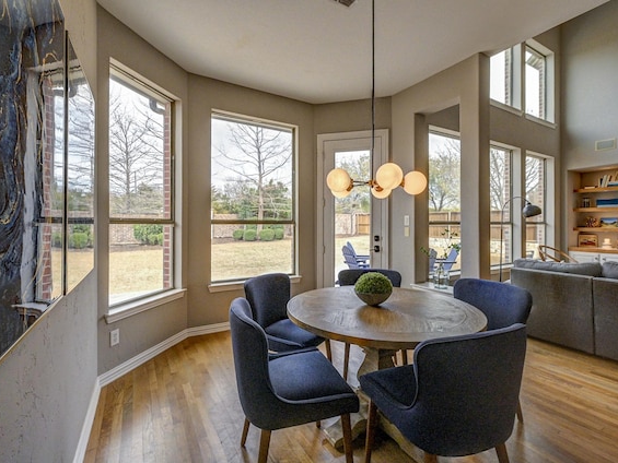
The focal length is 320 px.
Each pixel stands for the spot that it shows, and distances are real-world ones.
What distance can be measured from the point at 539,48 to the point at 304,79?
5.21 metres

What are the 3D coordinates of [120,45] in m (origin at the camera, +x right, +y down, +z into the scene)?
(-1.50, -1.49, 2.57)

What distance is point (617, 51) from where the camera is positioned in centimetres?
569

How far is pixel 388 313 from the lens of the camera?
1810 mm

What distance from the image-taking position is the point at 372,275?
6.41 ft

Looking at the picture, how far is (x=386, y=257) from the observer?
13.6ft

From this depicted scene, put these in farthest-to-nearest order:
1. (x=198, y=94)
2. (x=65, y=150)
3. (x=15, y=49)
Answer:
(x=198, y=94), (x=65, y=150), (x=15, y=49)

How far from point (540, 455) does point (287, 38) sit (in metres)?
3.40

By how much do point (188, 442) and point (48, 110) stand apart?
1.78m

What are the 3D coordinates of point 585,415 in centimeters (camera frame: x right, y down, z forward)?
(175, 117, 208)

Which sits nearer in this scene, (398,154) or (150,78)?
(150,78)

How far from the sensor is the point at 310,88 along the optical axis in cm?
387

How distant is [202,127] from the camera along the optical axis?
3506 millimetres

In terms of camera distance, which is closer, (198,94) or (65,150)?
(65,150)

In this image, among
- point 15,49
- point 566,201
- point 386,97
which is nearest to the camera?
point 15,49

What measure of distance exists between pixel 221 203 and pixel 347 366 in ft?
7.27

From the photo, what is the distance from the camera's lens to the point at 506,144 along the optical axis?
5.01m

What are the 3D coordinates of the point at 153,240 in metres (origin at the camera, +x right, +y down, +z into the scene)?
(-1.50, 0.09, 3.10)

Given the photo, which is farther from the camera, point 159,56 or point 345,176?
point 159,56

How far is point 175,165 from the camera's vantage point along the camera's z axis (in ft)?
10.9

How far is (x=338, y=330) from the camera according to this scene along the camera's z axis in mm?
1537

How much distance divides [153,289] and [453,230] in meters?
3.78

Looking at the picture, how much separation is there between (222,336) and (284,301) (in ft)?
4.12
